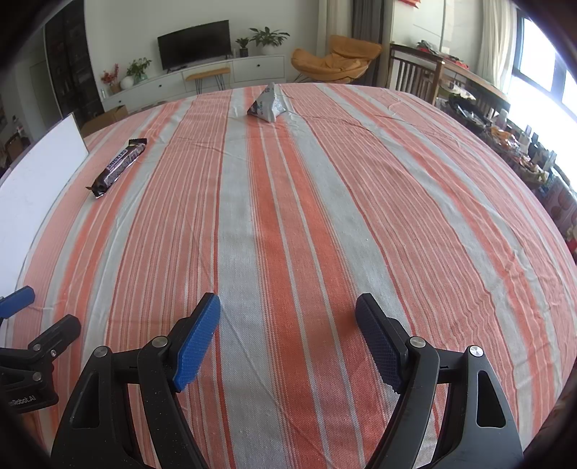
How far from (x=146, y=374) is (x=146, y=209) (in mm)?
167

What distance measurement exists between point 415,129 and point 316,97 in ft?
0.633

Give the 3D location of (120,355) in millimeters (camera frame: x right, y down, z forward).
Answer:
(-65, 46, 61)

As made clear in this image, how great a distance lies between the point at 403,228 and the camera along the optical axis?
15.7cm

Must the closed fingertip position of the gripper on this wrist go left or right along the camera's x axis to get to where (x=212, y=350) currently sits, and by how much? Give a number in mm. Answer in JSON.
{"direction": "left", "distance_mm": 40}

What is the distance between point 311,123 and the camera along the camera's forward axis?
0.892ft

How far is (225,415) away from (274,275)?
0.088m

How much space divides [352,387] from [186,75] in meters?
2.909

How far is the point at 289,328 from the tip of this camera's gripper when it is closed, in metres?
0.019

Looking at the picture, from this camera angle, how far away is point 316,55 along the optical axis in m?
1.935

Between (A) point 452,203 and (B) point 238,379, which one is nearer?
(B) point 238,379

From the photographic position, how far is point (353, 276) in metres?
0.133

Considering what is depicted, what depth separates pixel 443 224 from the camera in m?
0.159

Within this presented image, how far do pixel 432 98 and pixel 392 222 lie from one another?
6.189ft

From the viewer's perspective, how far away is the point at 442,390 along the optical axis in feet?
0.267

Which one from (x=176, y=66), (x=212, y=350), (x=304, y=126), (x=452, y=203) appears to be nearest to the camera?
(x=212, y=350)

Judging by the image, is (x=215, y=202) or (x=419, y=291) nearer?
(x=419, y=291)

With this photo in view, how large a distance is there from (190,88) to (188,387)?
2875 millimetres

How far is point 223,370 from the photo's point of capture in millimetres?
99

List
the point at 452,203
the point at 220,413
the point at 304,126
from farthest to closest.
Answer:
1. the point at 304,126
2. the point at 452,203
3. the point at 220,413

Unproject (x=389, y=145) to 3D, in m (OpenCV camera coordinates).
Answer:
(0.131, -0.117, 0.241)

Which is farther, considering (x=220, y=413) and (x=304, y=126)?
(x=304, y=126)

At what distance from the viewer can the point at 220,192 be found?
0.605 feet

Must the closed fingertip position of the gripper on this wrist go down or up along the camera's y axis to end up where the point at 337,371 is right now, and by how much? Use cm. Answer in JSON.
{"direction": "down", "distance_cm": 3.2}

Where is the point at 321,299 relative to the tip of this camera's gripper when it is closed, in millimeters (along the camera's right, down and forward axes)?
(20, -2, -5)

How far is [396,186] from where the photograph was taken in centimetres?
18.9

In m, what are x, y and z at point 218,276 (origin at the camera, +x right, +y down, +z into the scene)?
(-0.042, 0.024, 0.135)
